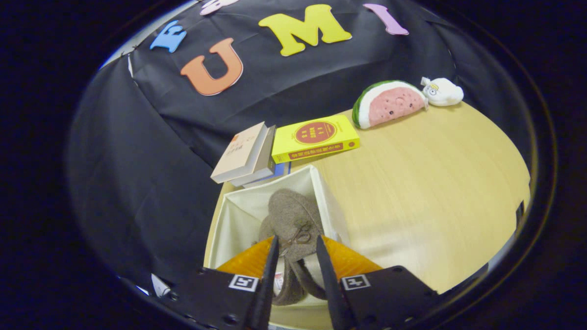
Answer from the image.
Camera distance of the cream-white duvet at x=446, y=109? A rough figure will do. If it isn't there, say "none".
none
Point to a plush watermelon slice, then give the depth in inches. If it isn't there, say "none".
x=389, y=102, 16 inches
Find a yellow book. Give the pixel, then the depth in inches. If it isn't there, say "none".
x=315, y=138, 19 inches
